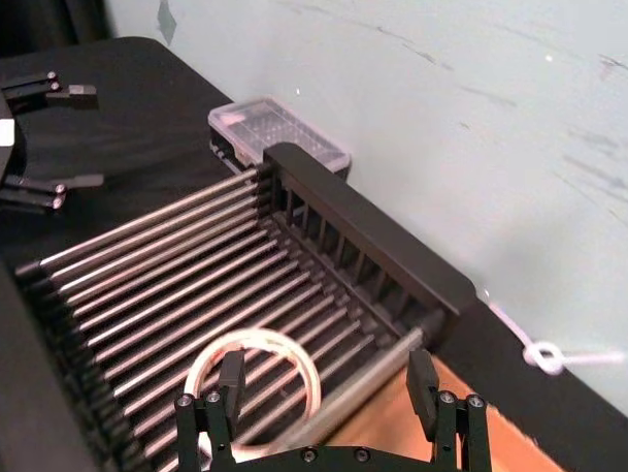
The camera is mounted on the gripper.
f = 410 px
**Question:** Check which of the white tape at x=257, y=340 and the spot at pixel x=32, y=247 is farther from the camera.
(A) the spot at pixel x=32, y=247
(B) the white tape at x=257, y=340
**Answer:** (A)

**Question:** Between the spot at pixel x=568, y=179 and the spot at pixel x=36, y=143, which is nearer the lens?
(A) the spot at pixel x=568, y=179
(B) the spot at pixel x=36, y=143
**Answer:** (A)

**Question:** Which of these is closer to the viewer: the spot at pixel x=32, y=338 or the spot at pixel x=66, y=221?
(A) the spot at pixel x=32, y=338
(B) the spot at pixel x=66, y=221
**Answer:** (A)

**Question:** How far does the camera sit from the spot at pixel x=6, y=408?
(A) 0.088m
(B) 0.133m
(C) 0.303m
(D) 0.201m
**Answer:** (D)

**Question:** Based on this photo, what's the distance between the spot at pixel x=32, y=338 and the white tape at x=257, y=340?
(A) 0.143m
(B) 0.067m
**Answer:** (A)

